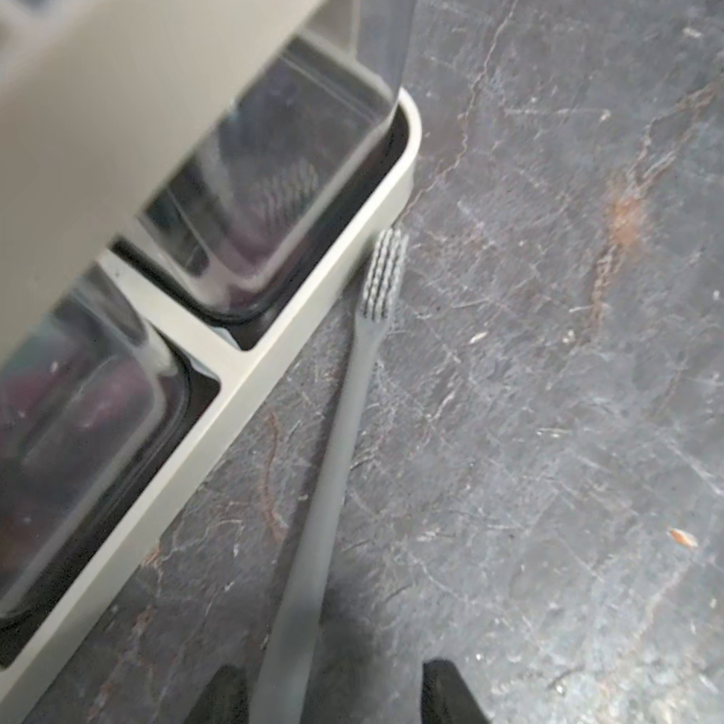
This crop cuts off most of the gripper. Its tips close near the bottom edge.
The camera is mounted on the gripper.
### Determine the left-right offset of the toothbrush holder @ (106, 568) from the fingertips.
4.7 cm to the left

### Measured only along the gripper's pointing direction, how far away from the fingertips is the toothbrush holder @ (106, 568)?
1.8 cm

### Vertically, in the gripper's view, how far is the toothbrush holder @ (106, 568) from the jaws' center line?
1.3 cm up

